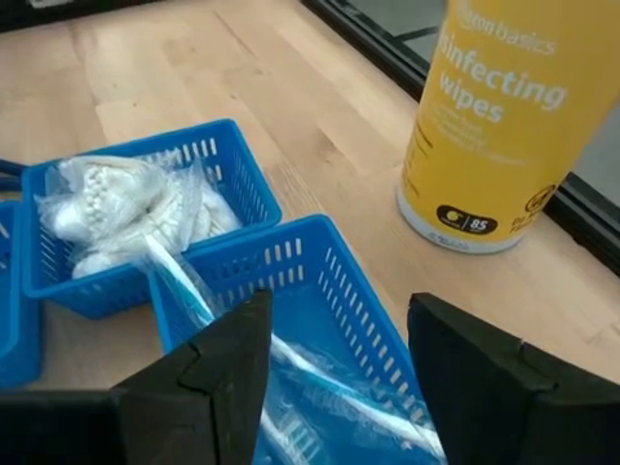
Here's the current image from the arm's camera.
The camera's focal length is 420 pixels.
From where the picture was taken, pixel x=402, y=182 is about 33 centimetres away.
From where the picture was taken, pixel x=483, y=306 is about 28 centimetres away.
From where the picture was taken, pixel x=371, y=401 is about 20 centimetres away.
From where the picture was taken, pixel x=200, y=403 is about 5 centimetres away.
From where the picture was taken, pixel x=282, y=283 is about 28 centimetres away.
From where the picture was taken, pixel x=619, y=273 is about 30 centimetres away.
